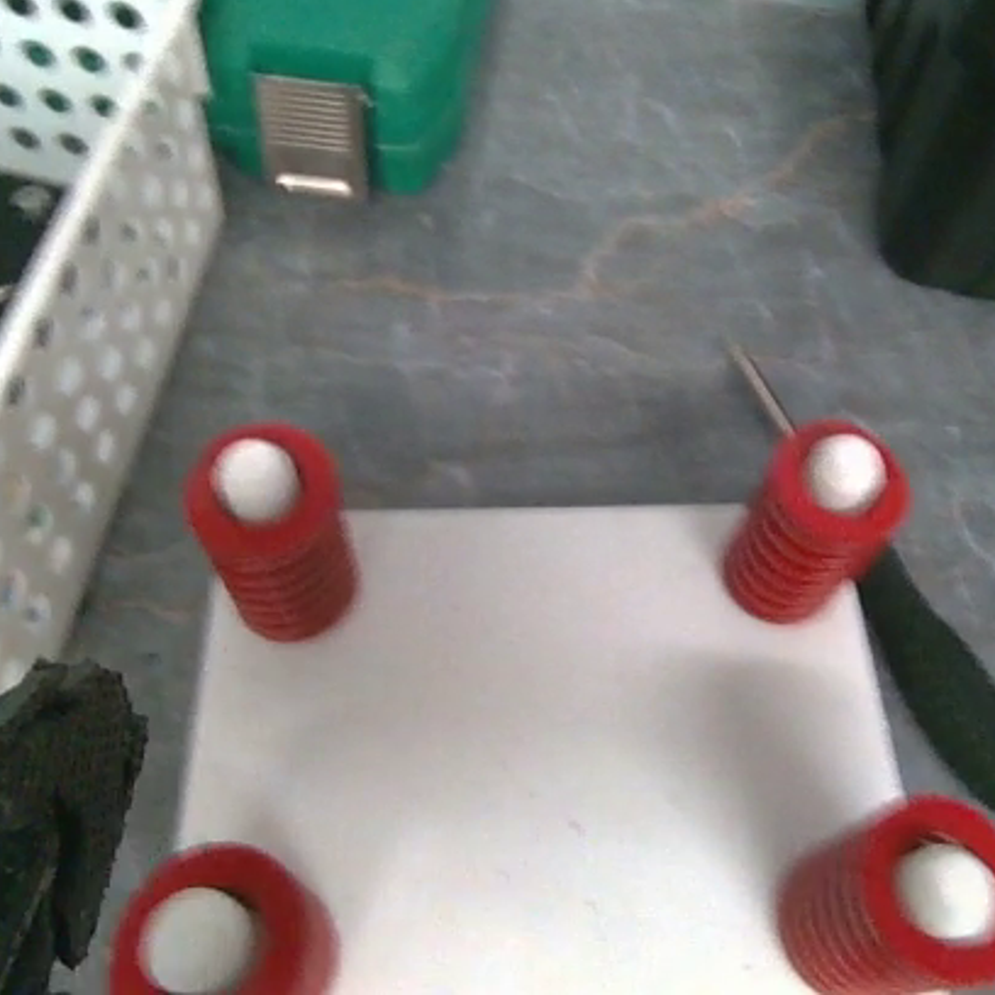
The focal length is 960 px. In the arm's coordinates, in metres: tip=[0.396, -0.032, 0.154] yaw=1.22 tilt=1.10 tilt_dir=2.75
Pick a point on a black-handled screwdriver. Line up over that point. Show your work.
Black-handled screwdriver: pixel (954, 701)
Going straight down, the gripper lands at: (551, 955)
Error right in the picture ≈ 0.098 m
Error up in the picture ≈ 0.057 m
Picture right, in the arm's axes = (cos(yaw), sin(yaw)) = (cos(1.22), sin(1.22)) = (0.344, 0.939)
Picture up, in the arm's axes = (-sin(yaw), cos(yaw)) = (-0.939, 0.344)
Move = error right · picture right + error up · picture up = 0.098 · (0.344, 0.939) + 0.057 · (-0.939, 0.344) = (-0.020, 0.112) m
Goal = tip + move = (0.396, -0.032) + (-0.020, 0.112) = (0.376, 0.080) m
Distance to move = √((-0.020)² + 0.112²) = 0.114 m
Lined up to begin with (within 0.02 m)? 0.114 ≥ 0.02, so no
